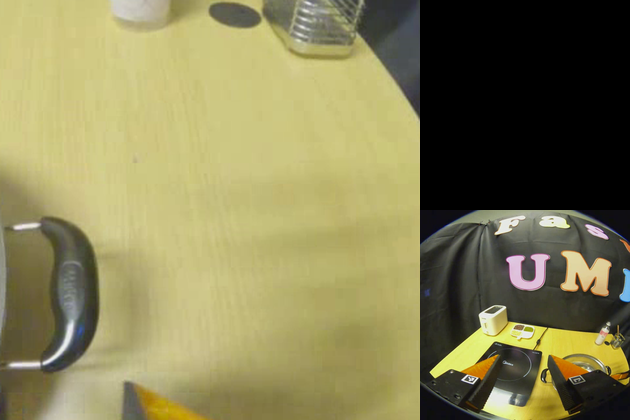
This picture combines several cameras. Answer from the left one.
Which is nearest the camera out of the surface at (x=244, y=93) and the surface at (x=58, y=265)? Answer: surface at (x=58, y=265)
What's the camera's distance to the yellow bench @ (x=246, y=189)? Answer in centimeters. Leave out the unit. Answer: 28.8
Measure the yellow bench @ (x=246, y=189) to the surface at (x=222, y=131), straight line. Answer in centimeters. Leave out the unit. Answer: 5.8
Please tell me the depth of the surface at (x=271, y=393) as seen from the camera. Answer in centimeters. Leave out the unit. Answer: 22.1
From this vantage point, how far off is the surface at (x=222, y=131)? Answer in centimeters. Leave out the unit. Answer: 31.3
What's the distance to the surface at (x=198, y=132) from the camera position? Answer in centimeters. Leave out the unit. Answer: 31.0
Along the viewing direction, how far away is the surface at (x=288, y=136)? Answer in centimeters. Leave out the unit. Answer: 31.8
